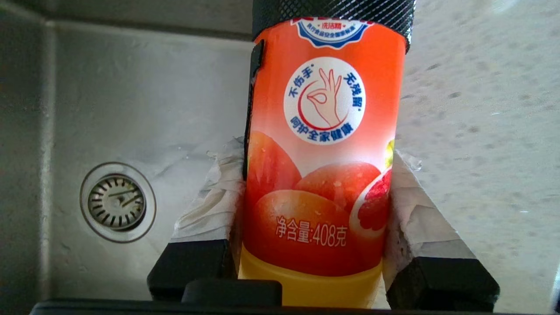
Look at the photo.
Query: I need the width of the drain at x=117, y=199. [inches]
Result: 4.2 inches
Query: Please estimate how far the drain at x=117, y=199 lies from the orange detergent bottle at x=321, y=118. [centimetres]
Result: 39.3 centimetres
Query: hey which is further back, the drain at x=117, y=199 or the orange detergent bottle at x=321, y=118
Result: the drain
